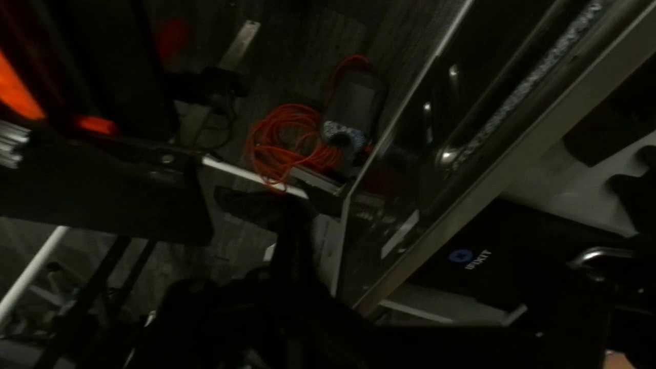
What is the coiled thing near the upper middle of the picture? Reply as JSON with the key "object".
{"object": "orange cable"}
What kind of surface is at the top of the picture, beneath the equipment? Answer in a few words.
A dark grey floor
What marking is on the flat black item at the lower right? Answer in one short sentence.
It has a blue round logo next to the word IFIXIT in pale letters.
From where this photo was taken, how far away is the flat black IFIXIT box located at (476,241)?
Close to 32.7 cm.
